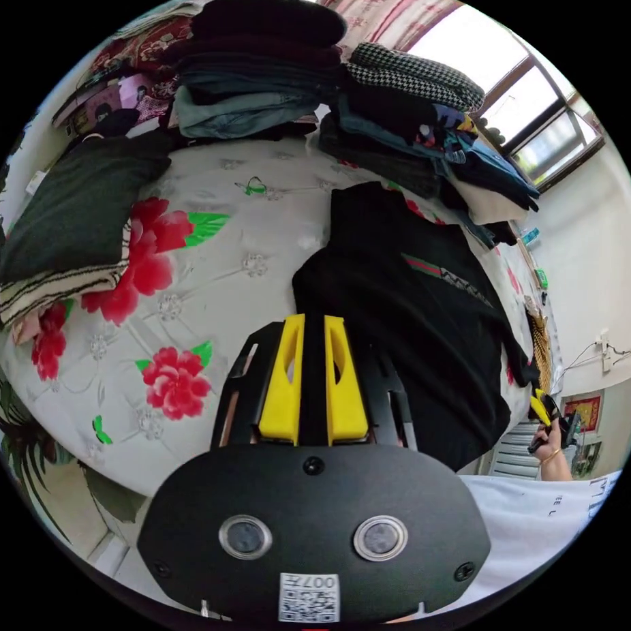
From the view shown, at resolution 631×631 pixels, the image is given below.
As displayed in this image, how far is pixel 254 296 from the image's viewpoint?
24.9cm

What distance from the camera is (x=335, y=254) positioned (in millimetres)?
272

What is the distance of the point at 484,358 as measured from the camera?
13.35 inches

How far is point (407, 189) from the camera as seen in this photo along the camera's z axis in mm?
479

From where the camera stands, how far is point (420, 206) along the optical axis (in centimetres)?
47.5

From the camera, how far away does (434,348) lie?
0.287 metres

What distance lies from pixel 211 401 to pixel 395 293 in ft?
0.992

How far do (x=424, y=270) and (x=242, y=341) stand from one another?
14.64 inches

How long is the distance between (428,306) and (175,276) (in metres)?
0.416

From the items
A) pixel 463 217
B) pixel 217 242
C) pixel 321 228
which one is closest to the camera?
pixel 217 242

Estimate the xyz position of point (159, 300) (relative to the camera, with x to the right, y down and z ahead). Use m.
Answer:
(-0.207, -0.021, 0.205)

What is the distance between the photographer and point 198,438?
0.568 feet

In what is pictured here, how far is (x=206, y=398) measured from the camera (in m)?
0.193

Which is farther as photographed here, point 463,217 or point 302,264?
point 463,217

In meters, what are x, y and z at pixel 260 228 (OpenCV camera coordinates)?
(-0.088, -0.138, 0.281)

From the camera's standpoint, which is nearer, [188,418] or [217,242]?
[188,418]

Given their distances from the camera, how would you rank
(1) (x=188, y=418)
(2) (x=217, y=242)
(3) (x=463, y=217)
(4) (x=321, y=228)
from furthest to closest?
(3) (x=463, y=217), (4) (x=321, y=228), (2) (x=217, y=242), (1) (x=188, y=418)

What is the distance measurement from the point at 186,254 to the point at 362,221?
11.48 inches

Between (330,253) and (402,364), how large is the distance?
0.201m

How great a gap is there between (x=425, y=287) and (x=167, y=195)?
52.1 cm

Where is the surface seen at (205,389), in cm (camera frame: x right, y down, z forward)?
(-13.1, 8.8, 19.7)

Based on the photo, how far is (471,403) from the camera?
29.4 centimetres

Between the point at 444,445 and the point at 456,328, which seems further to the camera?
the point at 456,328
